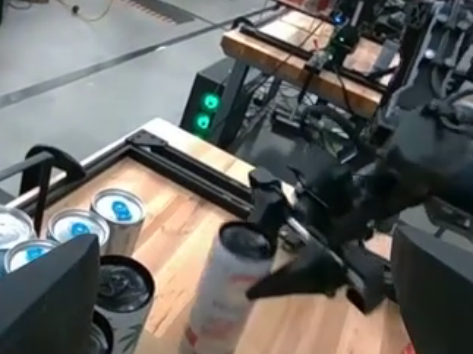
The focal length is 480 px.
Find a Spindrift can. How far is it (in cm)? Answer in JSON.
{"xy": [239, 264], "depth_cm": 41.3}
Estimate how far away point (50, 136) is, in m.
2.450
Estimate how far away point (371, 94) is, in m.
1.682
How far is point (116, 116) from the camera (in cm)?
282.6
